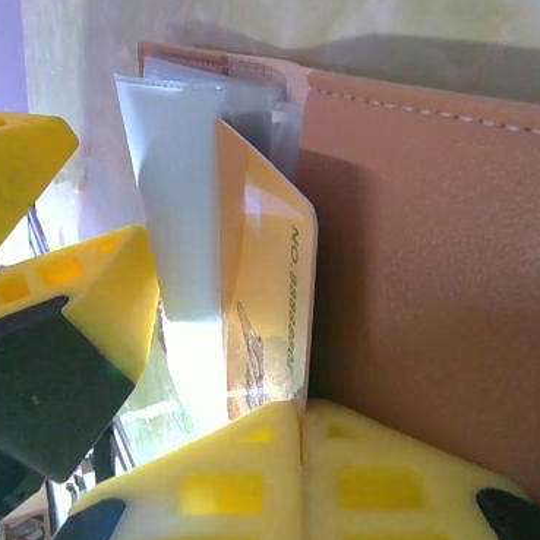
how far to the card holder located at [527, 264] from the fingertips Approximately 0.050 m.
